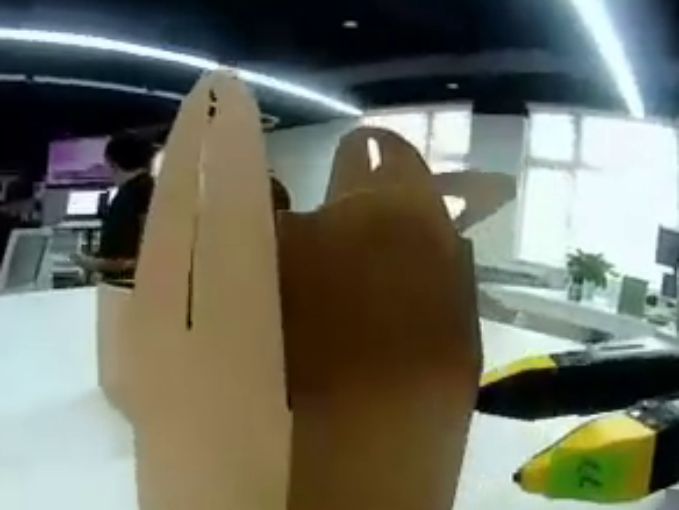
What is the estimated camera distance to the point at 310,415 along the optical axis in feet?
0.373

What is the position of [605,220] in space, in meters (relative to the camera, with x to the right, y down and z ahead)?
(2.456, -0.479, 4.126)

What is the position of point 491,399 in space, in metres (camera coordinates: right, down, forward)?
(0.072, 0.064, 0.214)

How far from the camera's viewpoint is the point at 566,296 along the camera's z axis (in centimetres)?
230.1

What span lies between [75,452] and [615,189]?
15.727 ft

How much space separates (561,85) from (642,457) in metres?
5.020

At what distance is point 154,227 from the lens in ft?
0.508

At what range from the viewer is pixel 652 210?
151.73 inches

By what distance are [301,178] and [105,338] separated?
595.7 centimetres

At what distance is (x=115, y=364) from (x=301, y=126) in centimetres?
623.3

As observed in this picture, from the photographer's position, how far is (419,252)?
0.464 feet

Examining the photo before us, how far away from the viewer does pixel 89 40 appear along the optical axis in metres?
3.497

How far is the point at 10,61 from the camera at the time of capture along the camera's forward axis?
3.810 meters

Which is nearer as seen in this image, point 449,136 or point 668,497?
point 668,497

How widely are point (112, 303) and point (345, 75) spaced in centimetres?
508.7

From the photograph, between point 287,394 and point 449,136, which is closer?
point 287,394

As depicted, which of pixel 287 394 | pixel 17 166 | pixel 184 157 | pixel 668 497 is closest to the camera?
pixel 287 394

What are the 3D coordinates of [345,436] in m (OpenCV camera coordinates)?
(0.002, 0.047, 0.123)

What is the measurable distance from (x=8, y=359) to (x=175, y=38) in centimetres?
440.1

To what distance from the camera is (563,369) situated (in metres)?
0.212

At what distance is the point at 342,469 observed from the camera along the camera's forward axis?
123mm

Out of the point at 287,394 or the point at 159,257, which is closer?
the point at 287,394

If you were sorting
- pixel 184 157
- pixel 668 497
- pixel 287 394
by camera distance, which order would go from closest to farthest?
pixel 287 394
pixel 184 157
pixel 668 497
